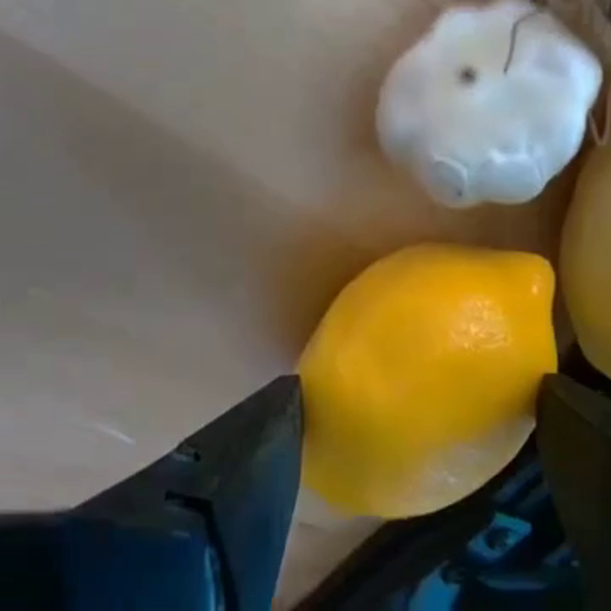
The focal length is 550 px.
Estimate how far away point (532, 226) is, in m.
0.135
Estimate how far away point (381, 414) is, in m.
0.104
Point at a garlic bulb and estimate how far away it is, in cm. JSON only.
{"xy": [489, 102], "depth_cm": 8.8}
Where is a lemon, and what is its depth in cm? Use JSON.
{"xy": [433, 374], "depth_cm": 10.3}
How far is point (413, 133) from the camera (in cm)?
9.4
